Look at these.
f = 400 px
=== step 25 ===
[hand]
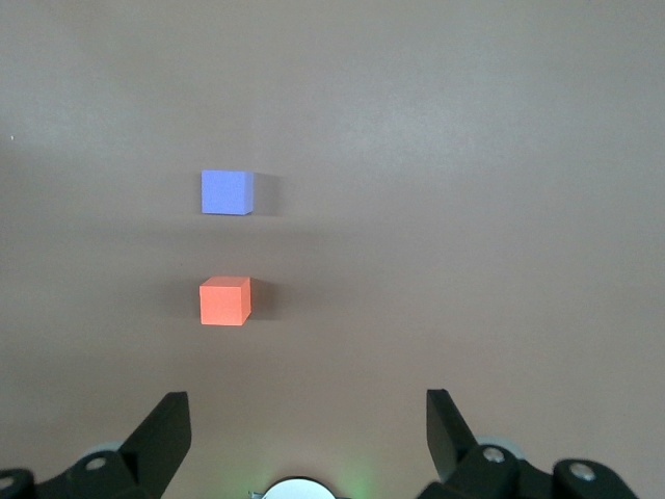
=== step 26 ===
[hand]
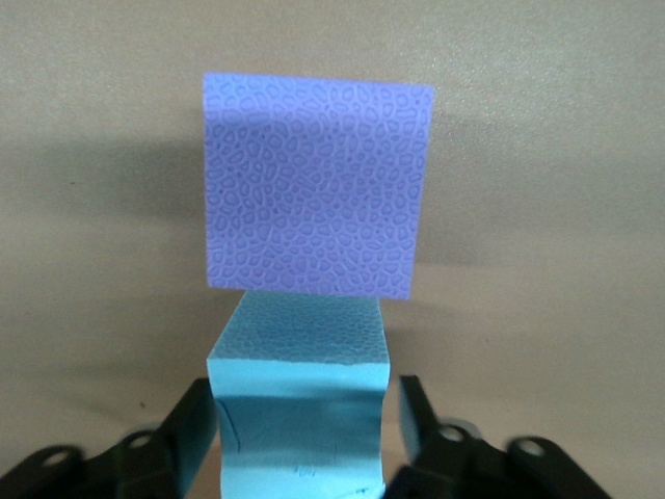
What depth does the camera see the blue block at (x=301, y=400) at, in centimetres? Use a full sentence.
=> The camera depth at the blue block at (x=301, y=400) is 11.8 cm.
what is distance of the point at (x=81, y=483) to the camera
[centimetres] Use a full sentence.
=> The camera sees the point at (x=81, y=483) at a depth of 10.1 cm.
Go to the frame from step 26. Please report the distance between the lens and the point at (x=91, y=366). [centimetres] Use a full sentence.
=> The distance from the camera to the point at (x=91, y=366) comes out to 19.7 cm.
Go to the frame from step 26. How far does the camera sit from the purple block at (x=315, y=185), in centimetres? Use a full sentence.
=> From where the picture was taken, the purple block at (x=315, y=185) is about 10.3 cm away.
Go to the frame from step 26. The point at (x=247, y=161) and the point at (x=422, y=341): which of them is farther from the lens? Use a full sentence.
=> Between the point at (x=247, y=161) and the point at (x=422, y=341), the one lying at greater depth is the point at (x=422, y=341).
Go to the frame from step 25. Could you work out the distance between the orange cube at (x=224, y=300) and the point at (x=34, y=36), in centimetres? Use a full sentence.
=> Between the orange cube at (x=224, y=300) and the point at (x=34, y=36), the distance is 47.7 cm.
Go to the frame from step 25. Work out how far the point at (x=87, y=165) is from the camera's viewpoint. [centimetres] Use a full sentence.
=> In camera coordinates, the point at (x=87, y=165) has a depth of 62.2 cm.
